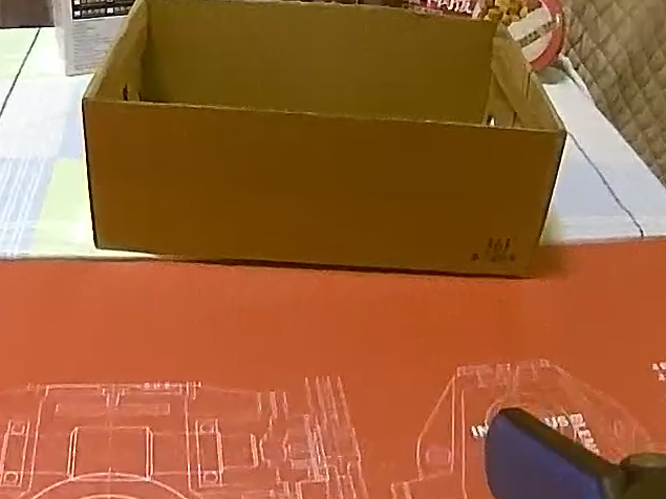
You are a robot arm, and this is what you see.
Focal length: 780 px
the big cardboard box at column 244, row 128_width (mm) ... 330
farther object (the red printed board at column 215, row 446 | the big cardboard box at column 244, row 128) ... big cardboard box
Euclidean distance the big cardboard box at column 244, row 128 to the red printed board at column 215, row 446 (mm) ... 206
